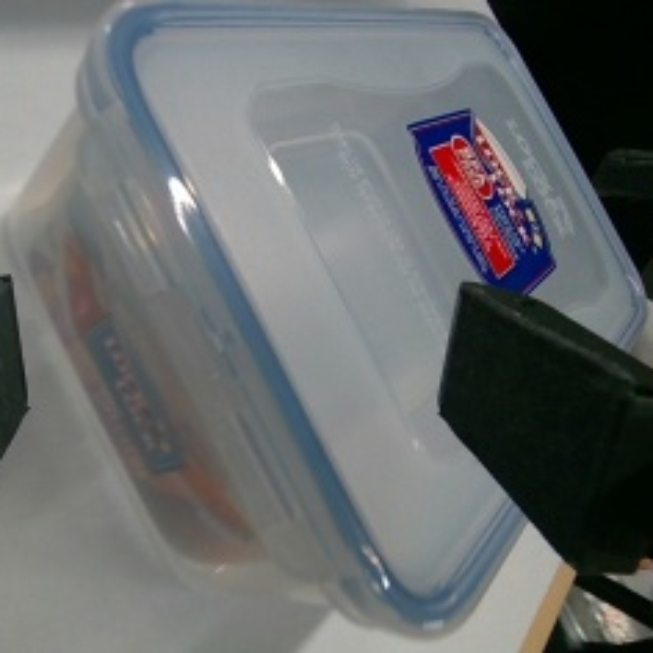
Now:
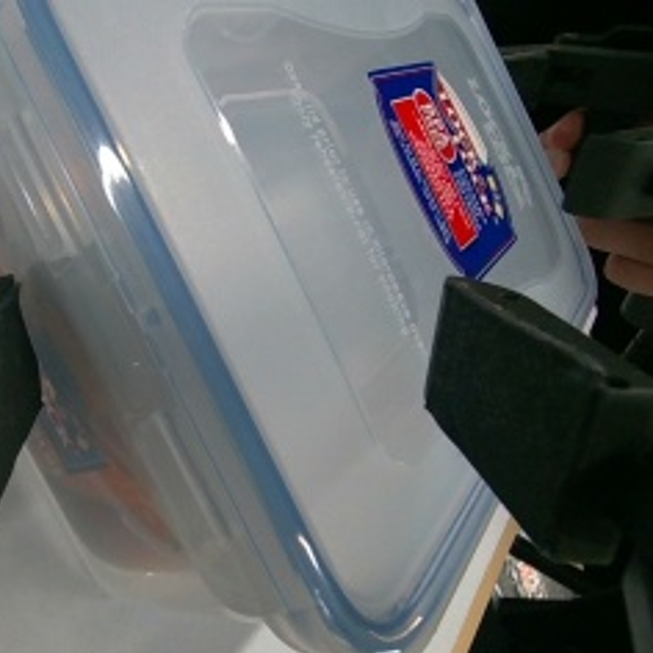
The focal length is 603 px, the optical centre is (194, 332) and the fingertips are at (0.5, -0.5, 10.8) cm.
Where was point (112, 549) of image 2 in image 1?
[189, 543]
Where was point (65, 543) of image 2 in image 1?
[147, 540]
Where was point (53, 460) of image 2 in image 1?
[139, 463]
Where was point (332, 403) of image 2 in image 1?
[381, 413]
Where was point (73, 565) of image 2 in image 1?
[154, 560]
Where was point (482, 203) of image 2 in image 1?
[520, 234]
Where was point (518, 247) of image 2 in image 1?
[558, 274]
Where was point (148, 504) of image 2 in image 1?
[223, 498]
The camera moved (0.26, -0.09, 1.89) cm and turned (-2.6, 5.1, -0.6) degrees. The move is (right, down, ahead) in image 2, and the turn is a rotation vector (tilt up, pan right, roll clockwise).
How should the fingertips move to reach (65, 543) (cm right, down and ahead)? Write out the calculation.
Match in image 1: (147, 540)
Lens distortion: small
Corrected for the turn = (147, 540) rotated by (2.6, -5.1, 0.6) degrees = (92, 511)
Disparity in y = 511 - 543 = -32 px
Pixels from centre = 511 - 332 = 179 px
Depth = (focal length · move down - pixels from centre · move ahead) / disparity = (603 · (-0.09) - 179 · 1.89) / (-32) = (-54.27 - 338.31) / (-32) = -392.58 / (-32) = 12.3 cm
Right of the camera = (x - centre x) · depth / focal length = (65 - 194) · 12.3 / 603 = -2.6 cm
Down from the camera = (y - centre y) · depth / focal length = (543 - 332) · 12.3 / 603 = 4.3 cm
Offset = (right, down, depth) - fingertips = (-2.6, 4.3, 12.3) - (0.5, -0.5, 10.8) = (-3.1, 4.8, 1.5) cm
Between the fingers? no
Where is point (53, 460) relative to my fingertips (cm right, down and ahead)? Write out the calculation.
Match in image 1: (139, 463)
Lens distortion: small
Corrected for the turn = (139, 463) rotated by (2.6, -5.1, 0.6) degrees = (84, 435)
Disparity in x = 84 - 53 = 31 px
Pixels from centre = 84 - 194 = -110 px
Depth = (focal length · move right - pixels from centre · move ahead) / disparity = (603 · 0.26 - (-110) · 1.89) / 31 = (156.78 - (-207.9)) / 31 = 364.68 / 31 = 11.8 cm
Right of the camera = (x - centre x) · depth / focal length = (53 - 194) · 11.8 / 603 = -2.8 cm
Down from the camera = (y - centre y) · depth / focal length = (460 - 332) · 11.8 / 603 = 2.5 cm
Offset = (right, down, depth) - fingertips = (-2.8, 2.5, 11.8) - (0.5, -0.5, 10.8) = (-3.3, 3.0, 1.0) cm
Between the fingers? no
